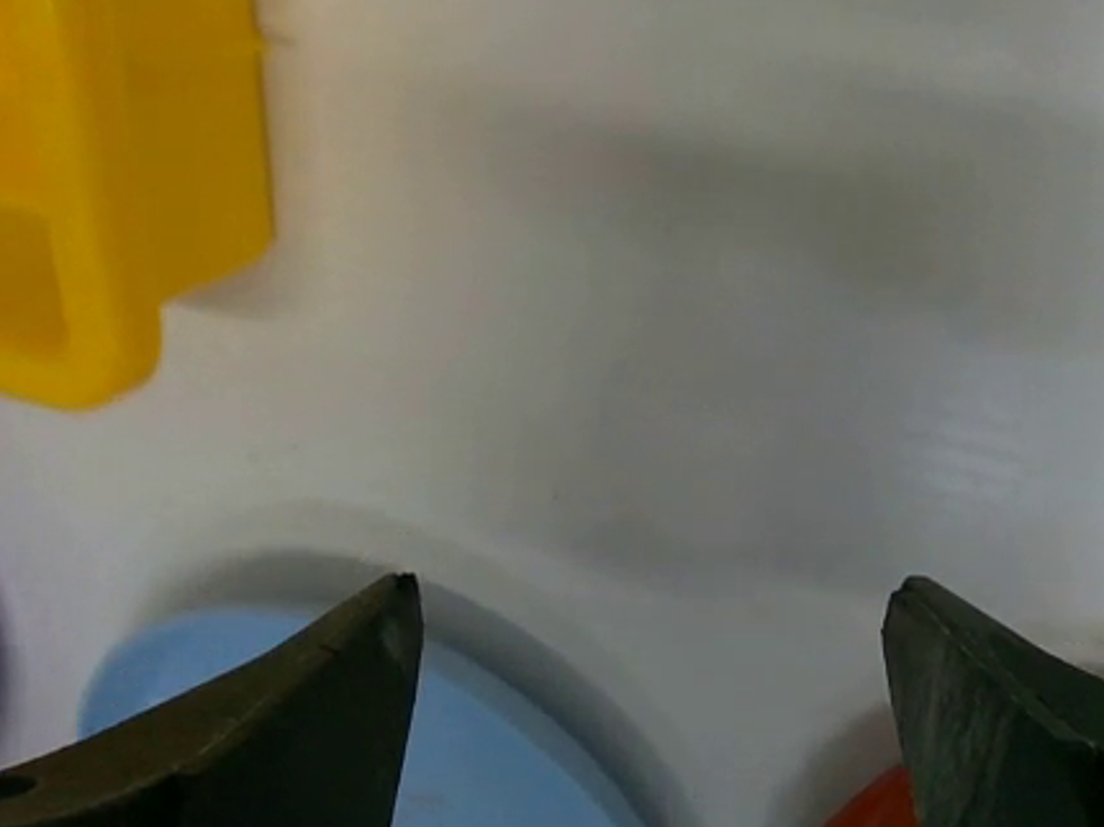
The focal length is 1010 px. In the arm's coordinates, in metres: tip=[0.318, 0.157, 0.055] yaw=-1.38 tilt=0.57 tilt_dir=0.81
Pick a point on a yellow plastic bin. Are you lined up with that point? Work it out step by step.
Yellow plastic bin: pixel (50, 163)
Spot straight below the gripper: (767, 436)
Offset right in the picture ~ -0.107 m
Offset up in the picture ~ 0.057 m
Picture right, in the arm's axes = (cos(yaw), sin(yaw)) = (cos(-1.38), sin(-1.38)) = (0.190, -0.982)
Picture up, in the arm's axes = (-sin(yaw), cos(yaw)) = (0.982, 0.190)
Move = offset right * picture right + offset up * picture up = -0.107 * (0.190, -0.982) + 0.057 * (0.982, 0.190) = (0.036, 0.116) m
Goal = tip + move = (0.318, 0.157) + (0.036, 0.116) = (0.354, 0.273) m
Length of the move = sqrt(0.036**2 + 0.116**2) = 0.121 m
Lined up (within 0.02 m)? 0.121 >= 0.02, so no
